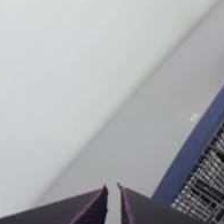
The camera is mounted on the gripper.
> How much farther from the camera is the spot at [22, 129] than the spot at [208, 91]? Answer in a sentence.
How much farther the spot at [22, 129] is than the spot at [208, 91] from the camera: 16.2 cm.
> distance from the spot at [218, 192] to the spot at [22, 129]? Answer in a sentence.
The vector from the spot at [218, 192] to the spot at [22, 129] has a length of 59.1 cm.
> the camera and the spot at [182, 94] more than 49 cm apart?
yes
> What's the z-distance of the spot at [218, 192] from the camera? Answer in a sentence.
The spot at [218, 192] has a depth from the camera of 26.3 cm.
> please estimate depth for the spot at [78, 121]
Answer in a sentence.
The depth of the spot at [78, 121] is 76.4 cm.
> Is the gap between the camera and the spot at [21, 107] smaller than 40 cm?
no
